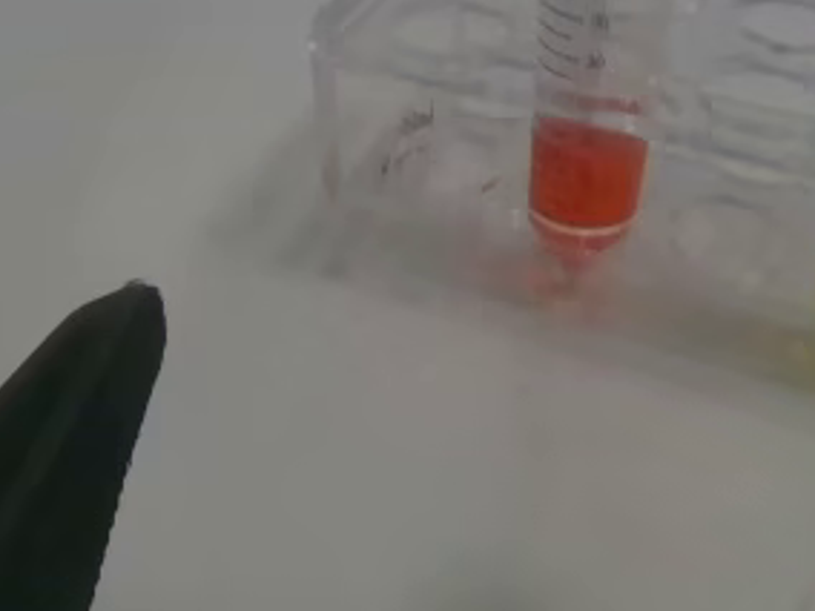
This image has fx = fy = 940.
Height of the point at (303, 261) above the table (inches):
0.0
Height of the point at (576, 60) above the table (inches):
2.8
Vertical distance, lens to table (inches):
6.9
